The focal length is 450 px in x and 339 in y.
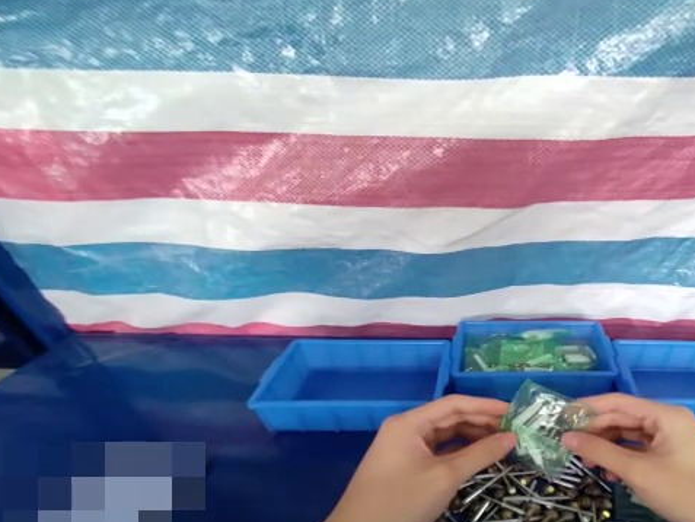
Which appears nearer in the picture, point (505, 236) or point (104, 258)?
point (505, 236)

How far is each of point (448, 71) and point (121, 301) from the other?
17.51 inches

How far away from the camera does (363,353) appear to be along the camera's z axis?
0.447 meters

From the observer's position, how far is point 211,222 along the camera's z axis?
465mm

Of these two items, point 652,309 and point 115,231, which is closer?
point 652,309

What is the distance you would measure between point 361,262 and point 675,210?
0.298 metres

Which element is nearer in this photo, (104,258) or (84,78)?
(84,78)

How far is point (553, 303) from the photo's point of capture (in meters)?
0.449

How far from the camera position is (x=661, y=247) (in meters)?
0.371

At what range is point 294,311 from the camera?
1.671 feet

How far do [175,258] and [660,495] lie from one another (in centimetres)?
47.3

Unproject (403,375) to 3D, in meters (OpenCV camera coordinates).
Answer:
(0.052, 0.144, 0.437)

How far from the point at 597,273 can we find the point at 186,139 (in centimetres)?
38.8

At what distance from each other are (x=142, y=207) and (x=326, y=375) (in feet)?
0.830

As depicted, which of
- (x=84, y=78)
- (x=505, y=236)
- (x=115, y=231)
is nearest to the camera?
(x=505, y=236)

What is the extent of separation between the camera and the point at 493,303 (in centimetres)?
46.7

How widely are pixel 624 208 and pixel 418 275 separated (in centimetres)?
20.5

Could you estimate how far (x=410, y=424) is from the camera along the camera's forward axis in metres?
0.277

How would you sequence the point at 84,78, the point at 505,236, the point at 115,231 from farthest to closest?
1. the point at 115,231
2. the point at 84,78
3. the point at 505,236

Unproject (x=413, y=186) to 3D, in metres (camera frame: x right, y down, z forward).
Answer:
(0.051, -0.077, 0.361)

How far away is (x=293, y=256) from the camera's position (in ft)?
1.465

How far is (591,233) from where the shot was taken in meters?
0.370

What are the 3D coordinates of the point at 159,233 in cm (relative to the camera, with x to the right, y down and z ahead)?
(-15.5, -3.1, 49.2)
